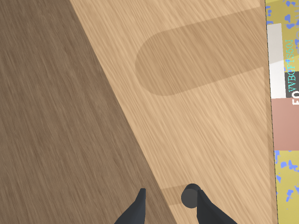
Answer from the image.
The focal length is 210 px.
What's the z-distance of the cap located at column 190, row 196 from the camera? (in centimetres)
Roughly 21.6cm from the viewpoint.
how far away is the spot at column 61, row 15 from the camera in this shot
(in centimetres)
Depth: 115.1cm.
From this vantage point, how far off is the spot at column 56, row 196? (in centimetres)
Approximately 104.6cm.
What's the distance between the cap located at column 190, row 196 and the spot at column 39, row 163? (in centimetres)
Around 108.9cm, point to point.
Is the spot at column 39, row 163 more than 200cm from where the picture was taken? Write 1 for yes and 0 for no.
0
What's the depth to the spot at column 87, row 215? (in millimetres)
Roughly 982mm from the viewpoint.
